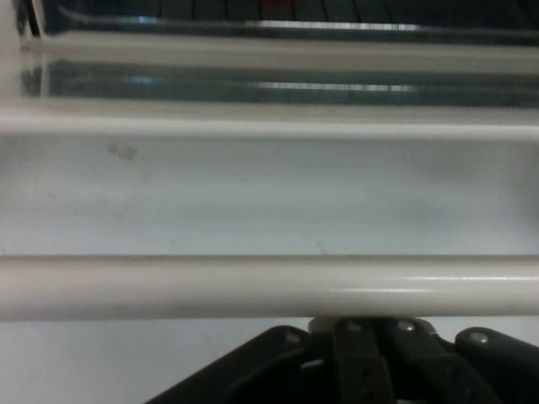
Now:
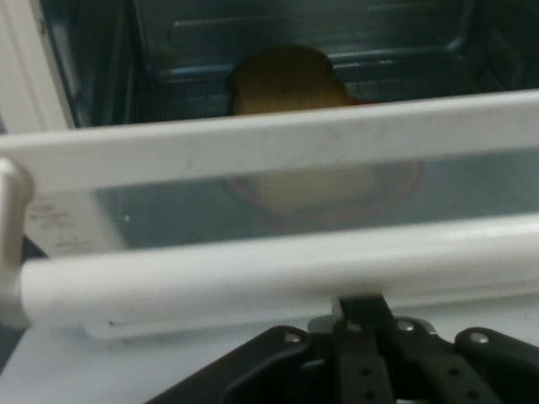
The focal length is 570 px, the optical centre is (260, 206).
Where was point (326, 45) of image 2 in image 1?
out of view
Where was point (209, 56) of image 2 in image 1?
out of view
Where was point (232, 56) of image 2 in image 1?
out of view
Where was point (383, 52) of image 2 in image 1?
out of view
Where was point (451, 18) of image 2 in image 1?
out of view
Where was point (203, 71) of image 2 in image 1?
out of view
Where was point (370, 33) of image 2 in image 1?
out of view
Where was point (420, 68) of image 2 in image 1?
out of view
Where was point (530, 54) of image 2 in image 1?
out of view
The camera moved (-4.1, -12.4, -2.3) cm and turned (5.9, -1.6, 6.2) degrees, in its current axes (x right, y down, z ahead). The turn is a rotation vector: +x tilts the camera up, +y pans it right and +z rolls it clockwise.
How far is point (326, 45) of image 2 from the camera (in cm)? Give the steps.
Same point in image 1: out of view, so can't triangulate
Estimated depth ≈ 65.2 cm
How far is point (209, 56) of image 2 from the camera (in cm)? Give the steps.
Same point in image 1: out of view, so can't triangulate
Estimated depth ≈ 64.4 cm
